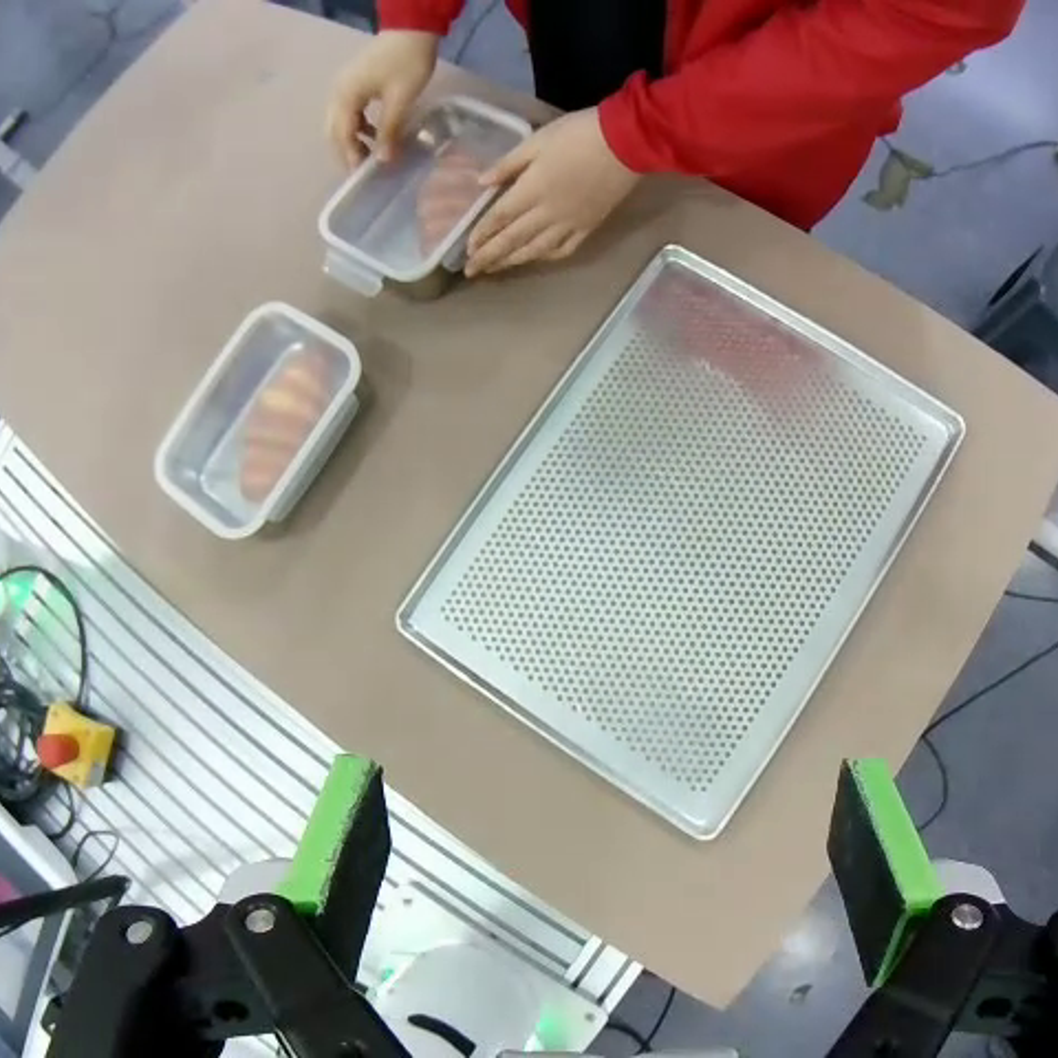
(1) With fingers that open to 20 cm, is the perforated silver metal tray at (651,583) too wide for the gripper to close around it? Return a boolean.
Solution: true
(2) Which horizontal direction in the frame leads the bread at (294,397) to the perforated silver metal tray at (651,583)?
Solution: right
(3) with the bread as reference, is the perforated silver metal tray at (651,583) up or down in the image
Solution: down
